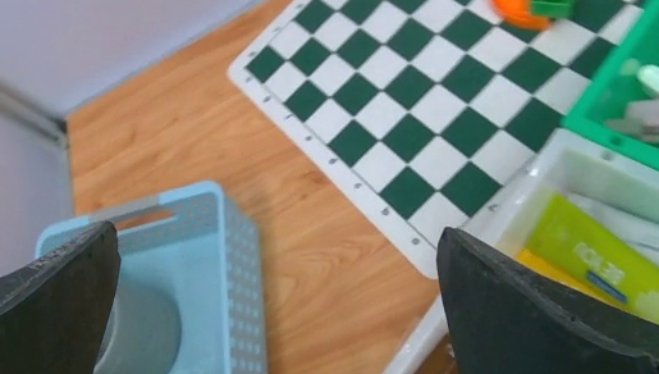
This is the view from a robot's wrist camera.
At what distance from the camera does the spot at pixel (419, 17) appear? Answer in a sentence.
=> In this image, the depth of the spot at pixel (419, 17) is roughly 544 millimetres.
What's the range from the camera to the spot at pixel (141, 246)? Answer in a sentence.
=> As far as I can tell, the spot at pixel (141, 246) is 546 millimetres from the camera.
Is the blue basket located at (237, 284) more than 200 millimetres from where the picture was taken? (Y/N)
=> Y
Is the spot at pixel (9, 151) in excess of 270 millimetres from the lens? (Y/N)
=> Y
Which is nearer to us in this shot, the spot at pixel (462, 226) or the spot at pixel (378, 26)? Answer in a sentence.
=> In the comparison between the spot at pixel (462, 226) and the spot at pixel (378, 26), the closer to the camera is the spot at pixel (462, 226).
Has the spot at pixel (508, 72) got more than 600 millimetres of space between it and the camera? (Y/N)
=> N
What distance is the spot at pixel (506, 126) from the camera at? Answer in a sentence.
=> The spot at pixel (506, 126) lies at roughly 474 millimetres from the camera.
